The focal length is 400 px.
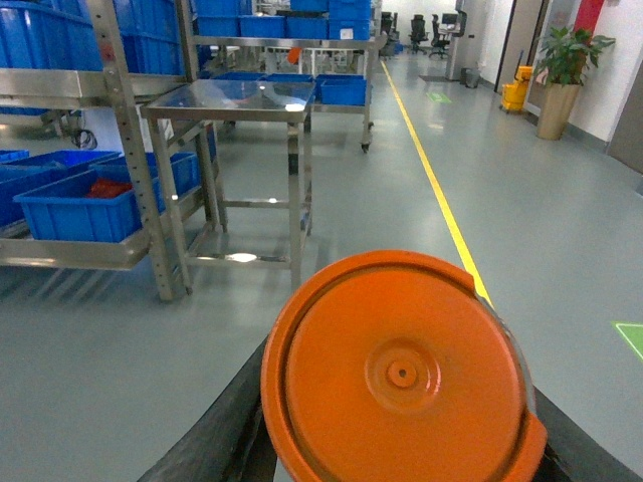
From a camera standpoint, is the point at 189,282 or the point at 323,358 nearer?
the point at 323,358

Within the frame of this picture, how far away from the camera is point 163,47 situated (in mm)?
1672

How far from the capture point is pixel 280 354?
2.72 inches

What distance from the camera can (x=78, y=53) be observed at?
121.4 centimetres

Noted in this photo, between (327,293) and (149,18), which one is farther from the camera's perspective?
(149,18)

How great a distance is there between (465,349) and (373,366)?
16 mm

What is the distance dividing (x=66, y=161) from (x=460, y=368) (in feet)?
8.497

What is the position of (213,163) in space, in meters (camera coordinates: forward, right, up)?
(2.031, -0.580, 0.438)

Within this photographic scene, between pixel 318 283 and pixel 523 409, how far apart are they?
0.129ft

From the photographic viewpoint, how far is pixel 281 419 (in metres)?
0.066

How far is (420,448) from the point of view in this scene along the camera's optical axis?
6.4 cm

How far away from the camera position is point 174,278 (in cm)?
170.7

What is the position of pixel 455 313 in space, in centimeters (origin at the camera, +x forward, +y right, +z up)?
(6.9, 2.2, -1.1)

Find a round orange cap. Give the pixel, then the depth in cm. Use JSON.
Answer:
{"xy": [399, 374], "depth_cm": 6.8}

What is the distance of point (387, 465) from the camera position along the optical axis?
0.063m

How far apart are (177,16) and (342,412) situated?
2.014 meters

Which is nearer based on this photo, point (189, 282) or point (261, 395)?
point (261, 395)

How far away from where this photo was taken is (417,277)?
0.070m
